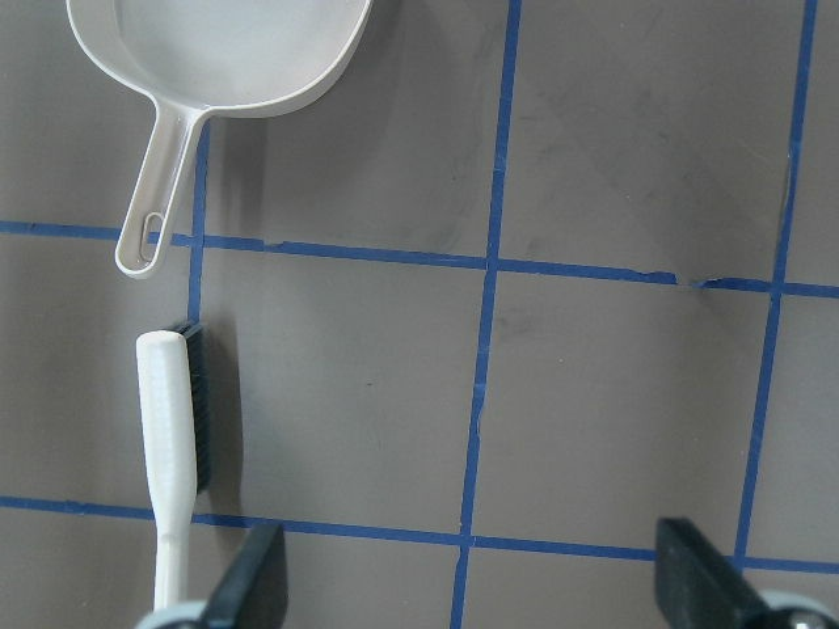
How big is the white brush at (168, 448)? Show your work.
Physical size: about 21.0 cm
Opposite edges: (161, 330), (179, 601)
Size in the image = sqrt((179 - 161)^2 + (601 - 330)^2) = 272 px
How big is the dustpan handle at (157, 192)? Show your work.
Physical size: about 12.8 cm
Opposite edges: (135, 276), (181, 108)
Size in the image = sqrt((181 - 135)^2 + (276 - 108)^2) = 174 px
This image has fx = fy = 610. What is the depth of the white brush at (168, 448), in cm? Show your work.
Depth = focal length * physical size / size in the image = 610 * 21.0 / 272 = 47.1 cm
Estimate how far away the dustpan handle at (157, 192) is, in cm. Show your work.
Depth = focal length * physical size / size in the image = 610 * 12.8 / 174 = 44.9 cm
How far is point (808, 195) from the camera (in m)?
0.493
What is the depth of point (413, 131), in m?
0.492
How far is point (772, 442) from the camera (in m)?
0.511
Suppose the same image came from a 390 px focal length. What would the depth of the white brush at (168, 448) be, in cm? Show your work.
Depth = focal length * physical size / size in the image = 390 * 21.0 / 272 = 30.1 cm
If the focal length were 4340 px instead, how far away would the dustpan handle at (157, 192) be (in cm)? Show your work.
Depth = focal length * physical size / size in the image = 4340 * 12.8 / 174 = 319.3 cm
